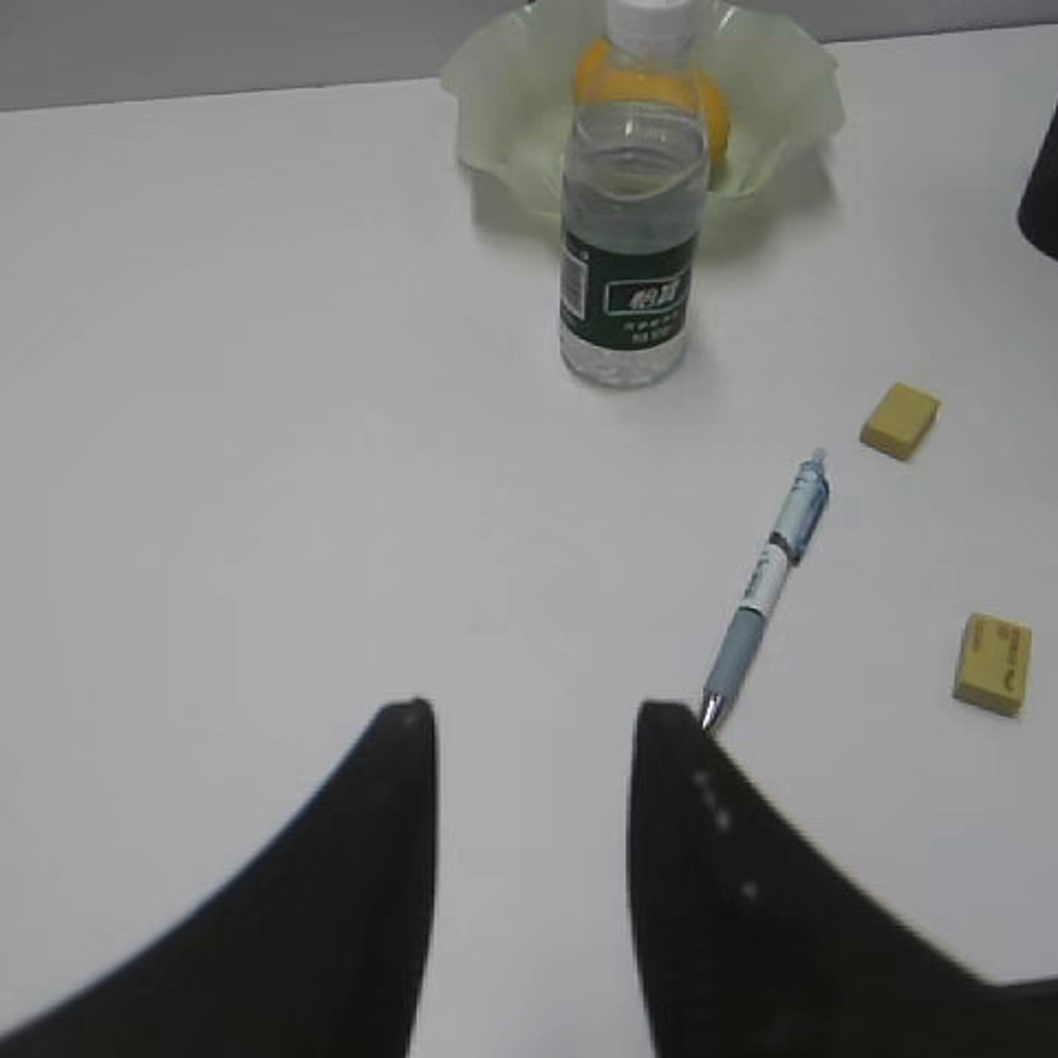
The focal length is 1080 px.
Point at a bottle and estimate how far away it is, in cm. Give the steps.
Location: (635, 155)
Endpoints: (565, 184), (703, 199)
Span in the image = √((703 - 565)² + (199 - 184)²) = 139 px
Actual span ≈ 5.6 cm
Distance = focal length · actual span / span in the image = 1080 · 5.6 / 139 = 43.5 cm
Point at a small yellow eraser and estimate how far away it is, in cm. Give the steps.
Location: (995, 660)
Endpoints: (986, 707), (1002, 620)
Span in the image = √((1002 - 986)² + (707 - 620)²) = 88 px
Actual span ≈ 3.3 cm
Distance = focal length · actual span / span in the image = 1080 · 3.3 / 88 = 40.5 cm
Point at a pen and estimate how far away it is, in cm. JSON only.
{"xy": [807, 497], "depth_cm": 44.5}
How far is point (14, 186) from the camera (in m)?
0.624
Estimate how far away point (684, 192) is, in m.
0.432
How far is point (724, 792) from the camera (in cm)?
9.5
